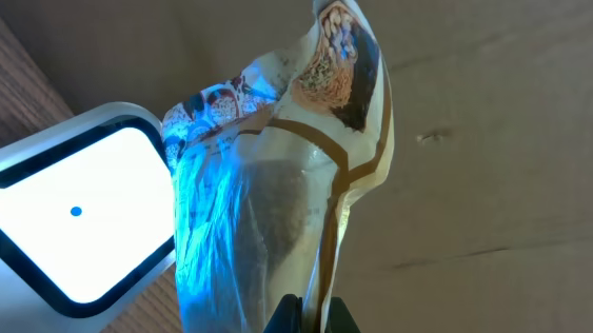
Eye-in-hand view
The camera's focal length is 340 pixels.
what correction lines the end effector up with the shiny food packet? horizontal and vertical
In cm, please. left 1, up 3
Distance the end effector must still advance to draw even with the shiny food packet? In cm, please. 3
